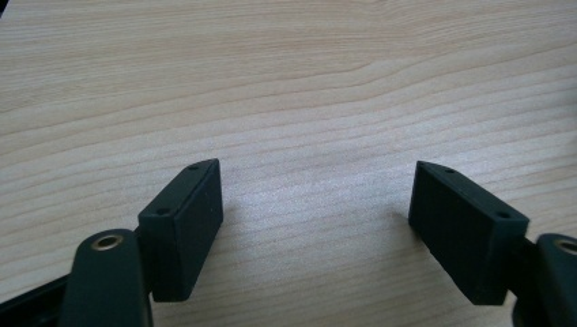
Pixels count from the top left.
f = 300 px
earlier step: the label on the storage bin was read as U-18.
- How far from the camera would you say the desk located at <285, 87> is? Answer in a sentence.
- The desk located at <285, 87> sits about 140 millimetres away.
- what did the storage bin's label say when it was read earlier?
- the bin's label said U-18.
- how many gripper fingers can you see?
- there are two gripper fingers.
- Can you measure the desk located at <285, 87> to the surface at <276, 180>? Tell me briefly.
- About 48 millimetres, straight-line.
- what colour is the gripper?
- black
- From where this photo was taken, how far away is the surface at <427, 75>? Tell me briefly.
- Approximately 144 millimetres.
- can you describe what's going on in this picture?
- the camera is looking down at a wooden surface with a visible grain. the gripper's fingers reach in from the bottom corners and are spread apart. there's nothing between them to grab.
